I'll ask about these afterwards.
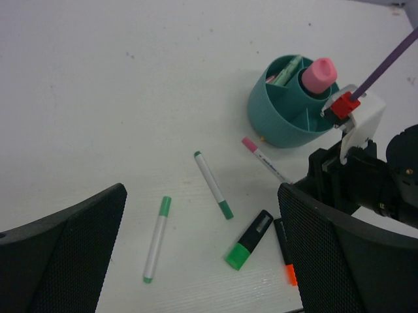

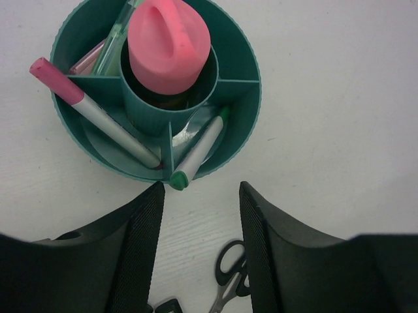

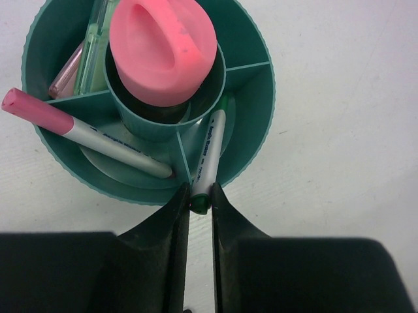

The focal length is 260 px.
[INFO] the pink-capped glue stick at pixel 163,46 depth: 91 millimetres
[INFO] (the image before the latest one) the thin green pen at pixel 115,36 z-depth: 177 millimetres
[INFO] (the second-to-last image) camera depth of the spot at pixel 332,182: 325 millimetres
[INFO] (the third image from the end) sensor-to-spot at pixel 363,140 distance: 287 millimetres
